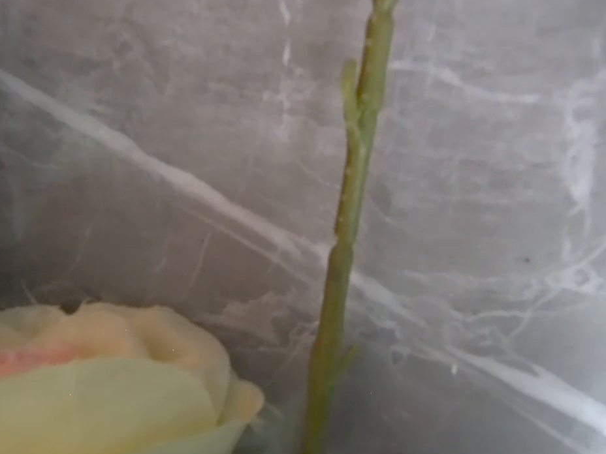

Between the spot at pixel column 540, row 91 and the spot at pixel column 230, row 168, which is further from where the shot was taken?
spot at pixel column 230, row 168
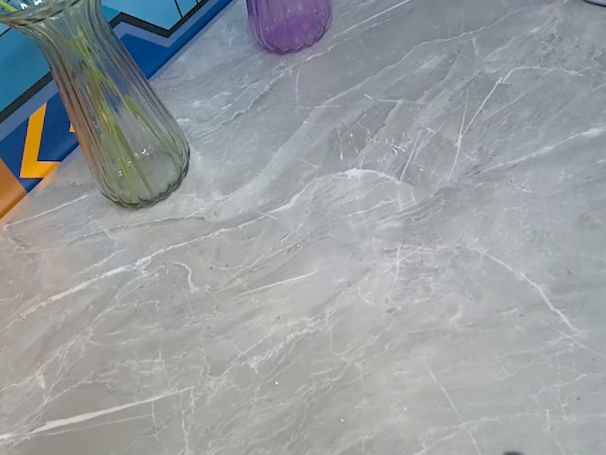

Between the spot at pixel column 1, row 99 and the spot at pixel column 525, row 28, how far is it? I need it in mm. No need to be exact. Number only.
590
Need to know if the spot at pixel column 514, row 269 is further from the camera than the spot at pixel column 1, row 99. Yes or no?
No.
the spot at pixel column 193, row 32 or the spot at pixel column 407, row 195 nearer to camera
spot at pixel column 407, row 195
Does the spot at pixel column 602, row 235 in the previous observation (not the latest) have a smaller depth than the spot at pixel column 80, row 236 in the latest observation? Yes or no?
Yes.
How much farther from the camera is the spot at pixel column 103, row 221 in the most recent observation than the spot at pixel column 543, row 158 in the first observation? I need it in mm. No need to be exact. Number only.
445
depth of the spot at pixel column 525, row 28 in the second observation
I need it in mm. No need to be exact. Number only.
566
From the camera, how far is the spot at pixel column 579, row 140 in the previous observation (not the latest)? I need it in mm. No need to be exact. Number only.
74
